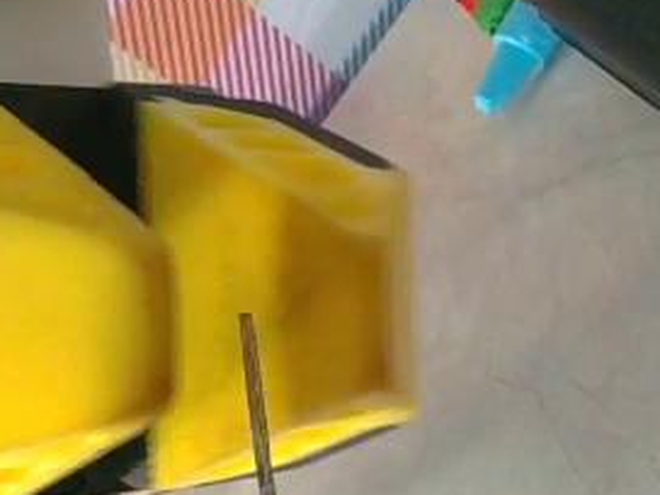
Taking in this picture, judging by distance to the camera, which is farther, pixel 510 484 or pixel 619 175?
pixel 619 175

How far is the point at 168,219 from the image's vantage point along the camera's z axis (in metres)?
0.137

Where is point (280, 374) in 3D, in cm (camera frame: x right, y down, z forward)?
(-0.6, 1.4, 10.6)

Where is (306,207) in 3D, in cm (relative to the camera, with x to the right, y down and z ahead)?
(-0.3, -0.4, 10.4)

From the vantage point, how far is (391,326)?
0.098 meters

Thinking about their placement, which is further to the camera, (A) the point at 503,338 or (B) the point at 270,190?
(A) the point at 503,338

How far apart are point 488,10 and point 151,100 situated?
43.5cm

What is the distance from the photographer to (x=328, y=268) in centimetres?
10.1

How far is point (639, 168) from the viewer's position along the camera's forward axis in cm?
42.8

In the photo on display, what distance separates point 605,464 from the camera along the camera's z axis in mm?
355

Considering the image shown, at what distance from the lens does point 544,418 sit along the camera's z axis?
39.1cm

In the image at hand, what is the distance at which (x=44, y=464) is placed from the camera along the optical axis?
0.090 metres

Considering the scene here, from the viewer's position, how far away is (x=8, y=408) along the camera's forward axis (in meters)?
0.081

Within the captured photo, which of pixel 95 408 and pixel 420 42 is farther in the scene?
pixel 420 42

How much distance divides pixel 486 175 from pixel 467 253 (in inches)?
1.99

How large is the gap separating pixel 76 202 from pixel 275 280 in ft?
0.094

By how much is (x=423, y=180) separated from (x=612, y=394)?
22.4 centimetres
